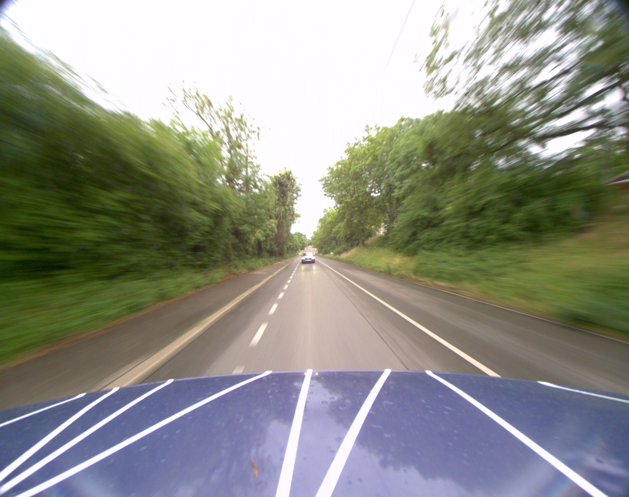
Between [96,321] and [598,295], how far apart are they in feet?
33.9

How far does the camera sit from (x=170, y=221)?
7.19 m

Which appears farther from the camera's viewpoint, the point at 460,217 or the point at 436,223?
the point at 436,223

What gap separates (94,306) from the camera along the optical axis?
4583mm

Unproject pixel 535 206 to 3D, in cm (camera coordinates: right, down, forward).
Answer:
(788, -149, 847)

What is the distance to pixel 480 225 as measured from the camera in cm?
953

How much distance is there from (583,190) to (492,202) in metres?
2.89

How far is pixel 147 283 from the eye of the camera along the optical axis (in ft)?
22.2

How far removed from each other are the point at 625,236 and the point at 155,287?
1411 centimetres

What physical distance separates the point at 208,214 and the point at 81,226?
413 centimetres

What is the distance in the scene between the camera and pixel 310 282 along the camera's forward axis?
12.1m

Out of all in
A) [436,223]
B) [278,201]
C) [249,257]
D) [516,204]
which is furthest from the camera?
[278,201]

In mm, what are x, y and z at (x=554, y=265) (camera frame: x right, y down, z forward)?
(7376, 532, 7277)

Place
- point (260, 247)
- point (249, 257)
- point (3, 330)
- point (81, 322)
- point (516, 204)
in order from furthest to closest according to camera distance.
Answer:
point (260, 247), point (249, 257), point (516, 204), point (81, 322), point (3, 330)

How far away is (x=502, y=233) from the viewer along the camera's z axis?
9.33 m

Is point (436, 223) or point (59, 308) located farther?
point (436, 223)

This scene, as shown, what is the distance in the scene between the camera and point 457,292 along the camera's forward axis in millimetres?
8908

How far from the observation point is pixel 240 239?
16.6m

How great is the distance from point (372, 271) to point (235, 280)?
38.5ft

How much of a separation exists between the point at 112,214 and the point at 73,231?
780mm

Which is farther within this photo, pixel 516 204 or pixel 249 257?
pixel 249 257

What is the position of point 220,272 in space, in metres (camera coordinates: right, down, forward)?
(-5.08, 1.33, 12.40)

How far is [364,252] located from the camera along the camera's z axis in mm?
33121
